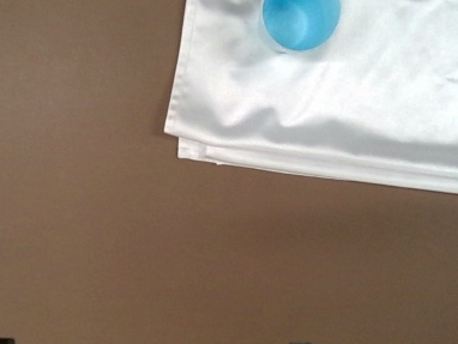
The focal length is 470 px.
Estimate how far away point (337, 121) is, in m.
0.53
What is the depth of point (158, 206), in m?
0.55
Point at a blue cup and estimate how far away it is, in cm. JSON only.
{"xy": [302, 2], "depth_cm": 50.2}
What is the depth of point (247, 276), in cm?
56.4
